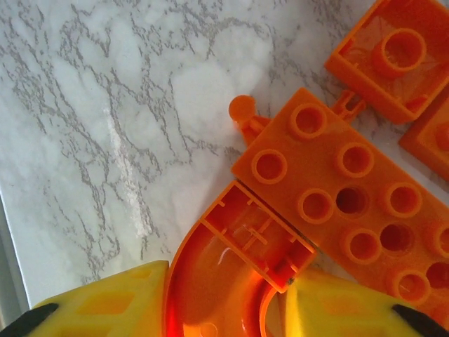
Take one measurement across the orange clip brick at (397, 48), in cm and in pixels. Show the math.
Real size ≈ 3.1 cm
Opposite edges: (362, 18), (443, 87)
Size in the image = √((443 − 362)² + (87 − 18)²) = 106 px
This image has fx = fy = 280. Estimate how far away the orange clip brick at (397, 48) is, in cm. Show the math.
Distance = focal length × real size / size in the image = 280 × 3.1 / 106 = 8.2 cm
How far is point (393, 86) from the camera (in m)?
0.082
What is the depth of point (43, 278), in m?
0.099
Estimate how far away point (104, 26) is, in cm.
9.9
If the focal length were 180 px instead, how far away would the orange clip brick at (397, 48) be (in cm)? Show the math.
Distance = focal length × real size / size in the image = 180 × 3.1 / 106 = 5.3 cm
